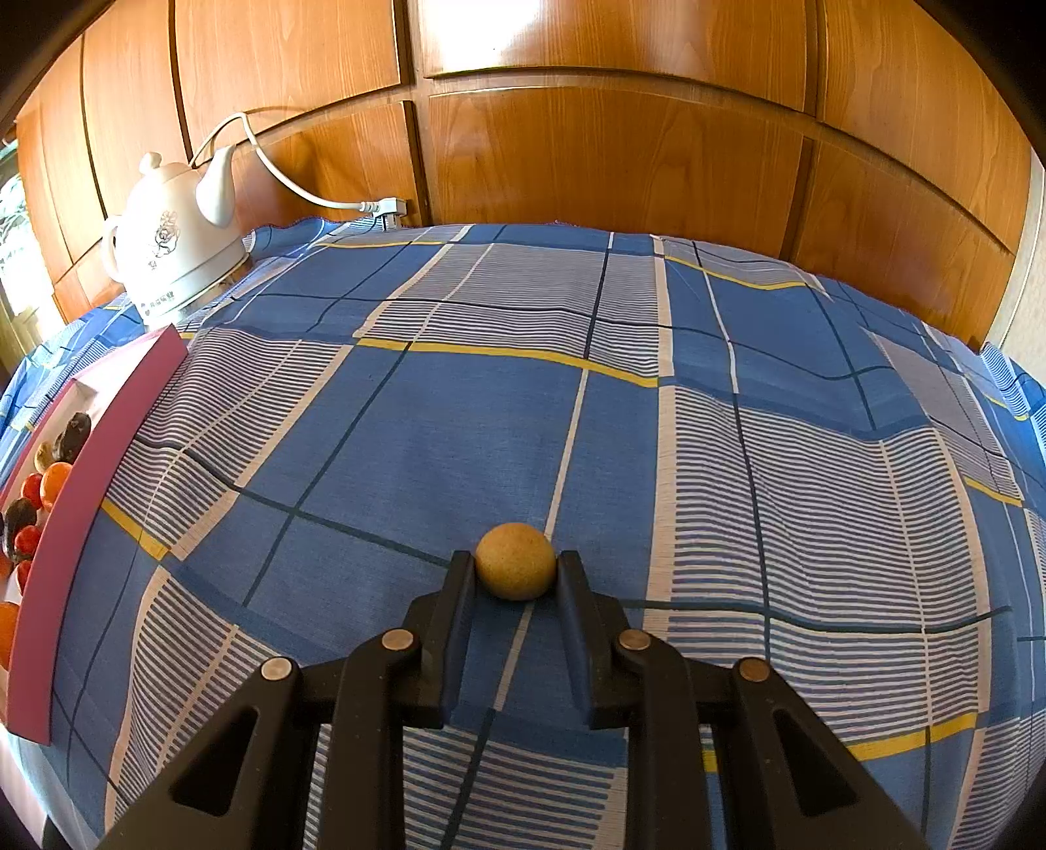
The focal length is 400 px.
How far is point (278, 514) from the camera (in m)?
0.140
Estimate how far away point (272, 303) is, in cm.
25.5
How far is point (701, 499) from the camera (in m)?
0.138
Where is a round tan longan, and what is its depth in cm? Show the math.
Pixel: (516, 561)
Opposite edges: (474, 562), (556, 562)
Span in the image = 556 - 474 = 82 px
Physical span ≈ 2.3 cm
Distance from the camera = focal length · physical span / span in the image = 400 · 2.3 / 82 = 11.2 cm
